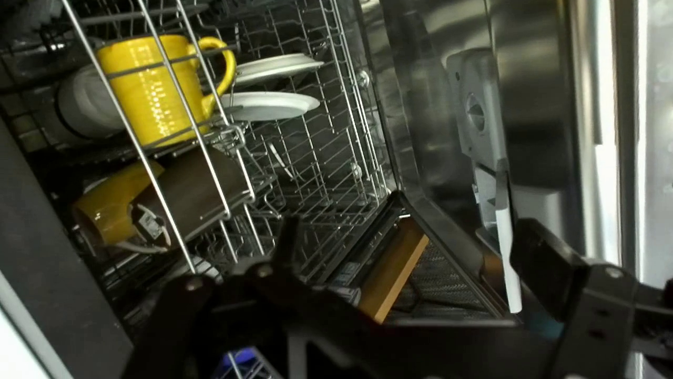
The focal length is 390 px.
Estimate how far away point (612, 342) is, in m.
0.080
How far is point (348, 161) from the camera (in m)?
0.837
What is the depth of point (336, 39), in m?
0.718
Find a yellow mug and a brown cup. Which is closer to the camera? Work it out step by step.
Yellow mug: at (101, 217), depth ≈ 45.8 cm
Brown cup: at (185, 179), depth ≈ 41.1 cm
Comparison: 41.1 < 45.8
Answer: brown cup
